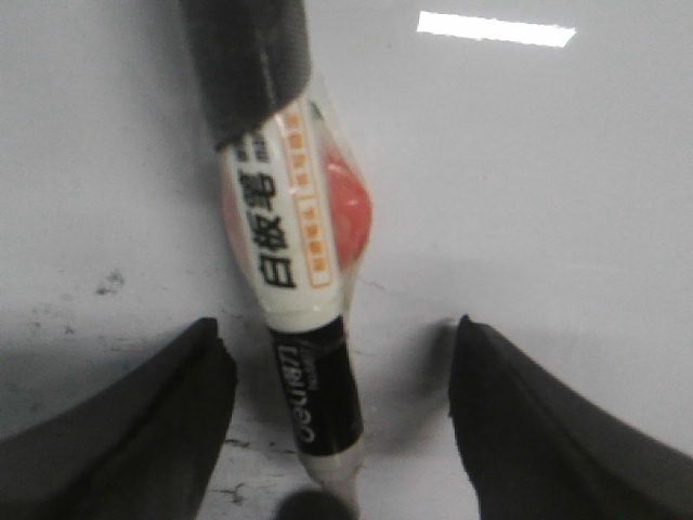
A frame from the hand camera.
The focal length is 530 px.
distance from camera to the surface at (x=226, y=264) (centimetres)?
11.8 cm

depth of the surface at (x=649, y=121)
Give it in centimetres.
10.9 cm

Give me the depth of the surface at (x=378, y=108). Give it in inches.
4.2 in

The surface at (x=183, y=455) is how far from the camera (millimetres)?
90 mm

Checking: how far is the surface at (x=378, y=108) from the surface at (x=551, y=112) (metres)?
0.035 m

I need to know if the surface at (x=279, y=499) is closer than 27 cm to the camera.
Yes

